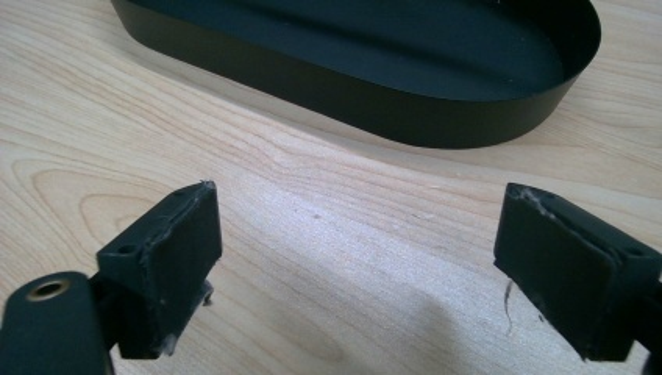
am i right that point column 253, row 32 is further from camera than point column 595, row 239 Yes
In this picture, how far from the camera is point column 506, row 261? 9.0cm
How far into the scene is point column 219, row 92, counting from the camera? 18.3cm
